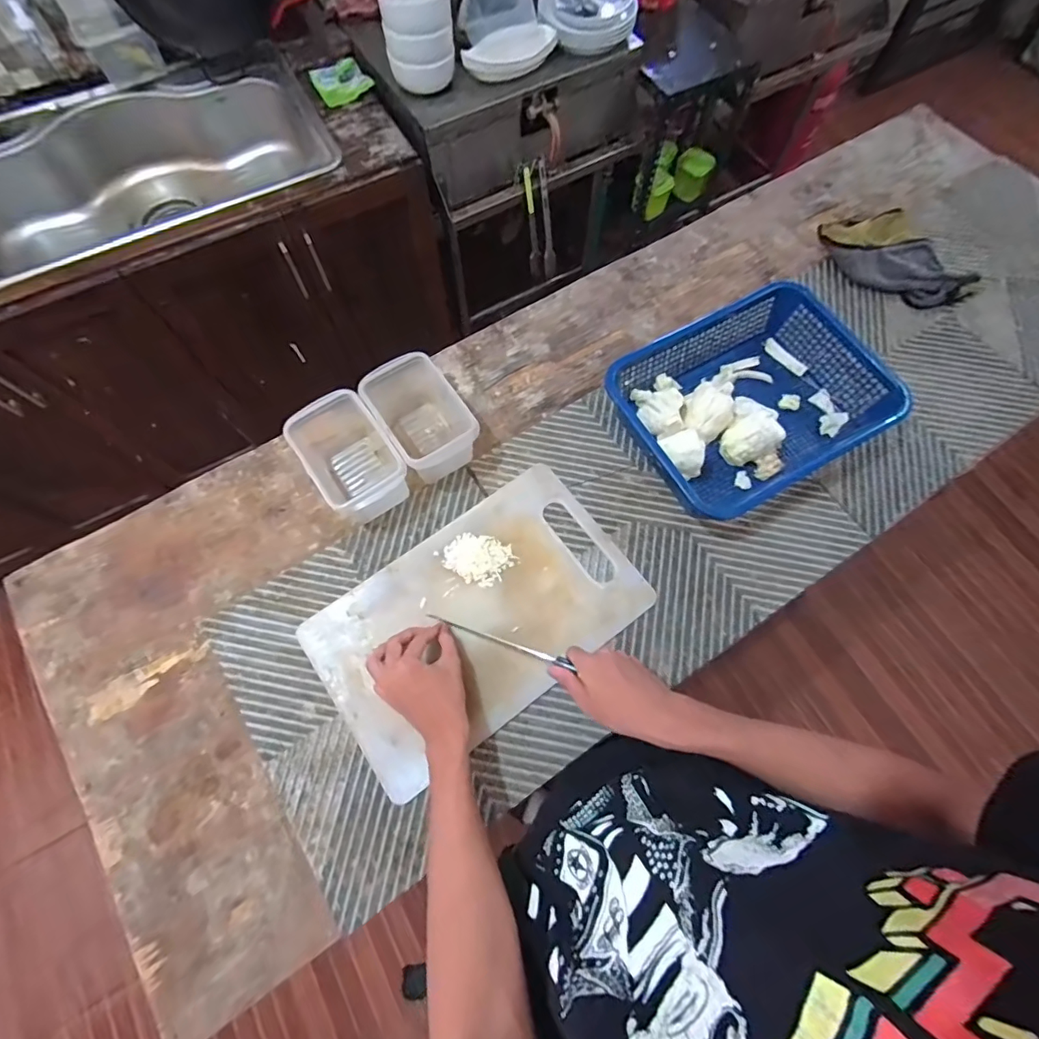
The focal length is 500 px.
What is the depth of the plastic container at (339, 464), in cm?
67.8
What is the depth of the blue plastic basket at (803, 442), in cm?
69.9
